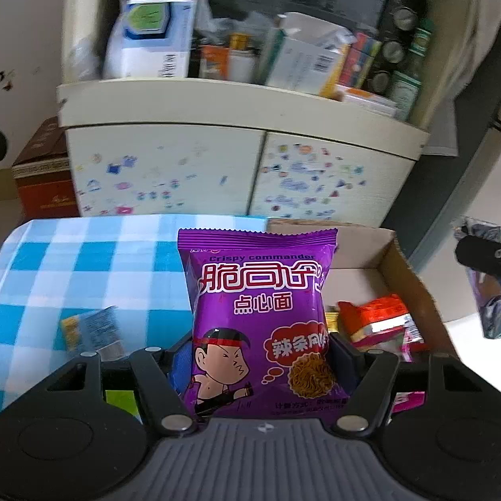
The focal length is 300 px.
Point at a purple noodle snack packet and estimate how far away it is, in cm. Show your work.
Location: (259, 334)
Edges: (193, 327), (325, 322)
Size in pixels = sqrt((325 - 193)^2 + (327 - 322)^2) = 132 px
True size ≈ 5.9 cm
Depth = focal length * true size / size in pixels = 300 * 5.9 / 132 = 13.4 cm
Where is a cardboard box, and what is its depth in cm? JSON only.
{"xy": [370, 268], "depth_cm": 41.6}
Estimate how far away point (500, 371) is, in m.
0.69
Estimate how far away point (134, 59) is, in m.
0.27
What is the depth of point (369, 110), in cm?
35.9
